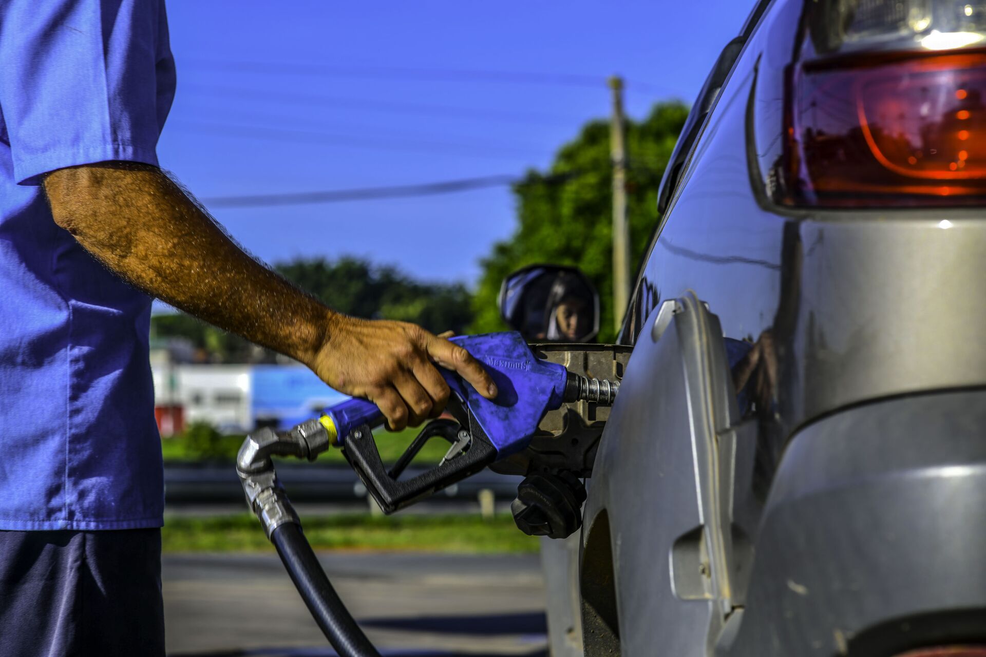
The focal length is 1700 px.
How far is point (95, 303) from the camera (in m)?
1.551
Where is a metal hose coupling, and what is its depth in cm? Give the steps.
Position in the image: (265, 473)
Opposite edges: (257, 516), (302, 423)
Size in the image = sqrt((302 - 257)**2 + (516 - 423)**2) = 103 px
True size ~ 9.5 cm
Depth = focal length * true size / size in the image = 1700 * 9.5 / 103 = 156.8 cm
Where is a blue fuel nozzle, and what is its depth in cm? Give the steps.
Position in the image: (471, 417)
Opposite edges: (353, 464), (616, 384)
Size in the image = sqrt((616 - 353)**2 + (464 - 384)**2) = 275 px
True size ~ 25.0 cm
Depth = focal length * true size / size in the image = 1700 * 25.0 / 275 = 154.5 cm
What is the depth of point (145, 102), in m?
1.533
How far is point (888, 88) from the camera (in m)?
1.416
